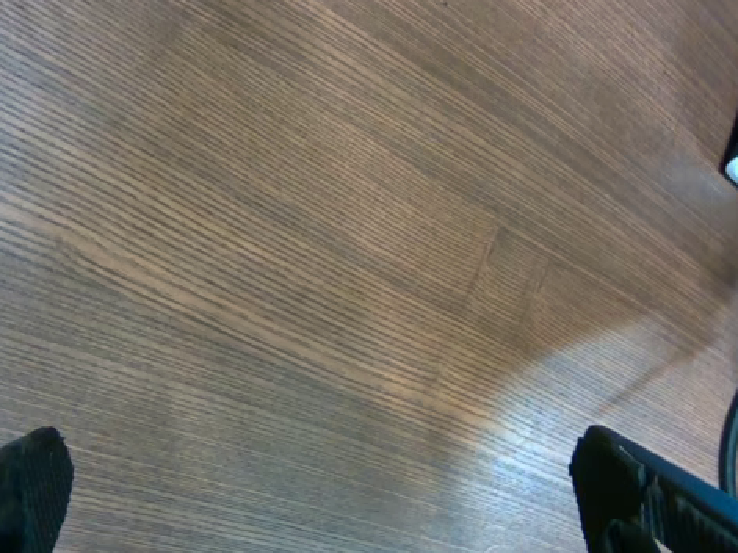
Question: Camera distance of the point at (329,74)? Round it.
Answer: Approximately 21 centimetres

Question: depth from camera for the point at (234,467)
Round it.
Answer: Approximately 19 centimetres

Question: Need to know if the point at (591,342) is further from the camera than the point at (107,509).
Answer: Yep

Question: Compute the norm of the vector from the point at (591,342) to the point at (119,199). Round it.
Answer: Approximately 24 centimetres

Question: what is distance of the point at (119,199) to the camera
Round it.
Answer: Approximately 17 centimetres

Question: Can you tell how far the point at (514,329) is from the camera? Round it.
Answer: Approximately 26 centimetres

